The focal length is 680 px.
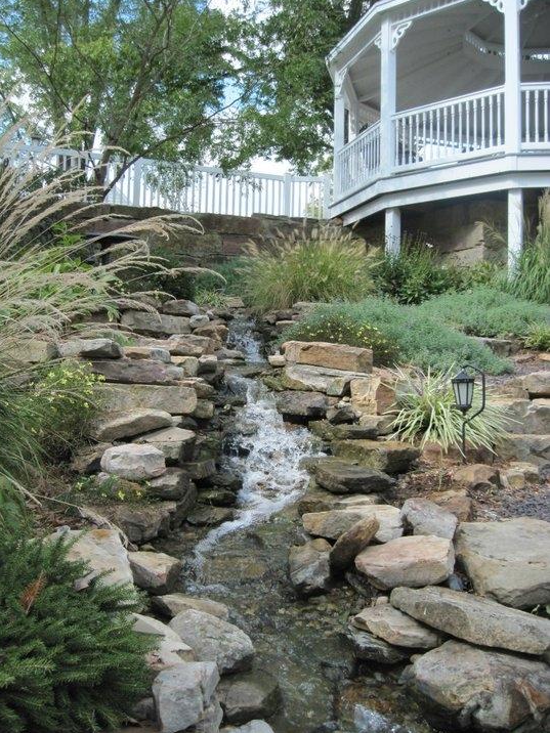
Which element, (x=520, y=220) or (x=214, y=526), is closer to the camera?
(x=214, y=526)

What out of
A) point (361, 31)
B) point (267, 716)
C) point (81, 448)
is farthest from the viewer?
point (361, 31)

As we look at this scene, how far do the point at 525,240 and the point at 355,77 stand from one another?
5.09 metres

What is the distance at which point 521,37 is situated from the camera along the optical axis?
11.7 m

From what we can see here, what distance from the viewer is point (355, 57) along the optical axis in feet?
35.7

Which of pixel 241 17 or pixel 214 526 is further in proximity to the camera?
pixel 241 17

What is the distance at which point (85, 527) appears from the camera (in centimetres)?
282

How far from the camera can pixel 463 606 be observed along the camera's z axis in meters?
2.58

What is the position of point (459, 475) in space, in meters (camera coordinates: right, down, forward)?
(1.14, 0.68, 4.22)

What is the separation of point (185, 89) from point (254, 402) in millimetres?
6231

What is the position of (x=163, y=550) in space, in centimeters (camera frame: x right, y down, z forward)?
(-55, 91, 337)

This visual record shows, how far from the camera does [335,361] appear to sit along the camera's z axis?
5.73 m

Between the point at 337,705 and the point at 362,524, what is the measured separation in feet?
2.78

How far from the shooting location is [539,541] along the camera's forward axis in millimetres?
3185

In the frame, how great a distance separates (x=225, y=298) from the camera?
28.8 ft

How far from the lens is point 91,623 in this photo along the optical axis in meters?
1.90

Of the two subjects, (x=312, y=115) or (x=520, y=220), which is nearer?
(x=520, y=220)

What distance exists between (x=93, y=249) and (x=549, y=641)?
6.18 m

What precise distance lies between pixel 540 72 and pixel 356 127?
3.44 metres

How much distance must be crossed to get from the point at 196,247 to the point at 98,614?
856 centimetres

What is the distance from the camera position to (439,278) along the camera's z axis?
889cm

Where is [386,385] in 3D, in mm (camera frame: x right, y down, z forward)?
(847, 144, 5161)

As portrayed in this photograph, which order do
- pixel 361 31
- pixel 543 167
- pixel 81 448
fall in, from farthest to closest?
pixel 361 31
pixel 543 167
pixel 81 448
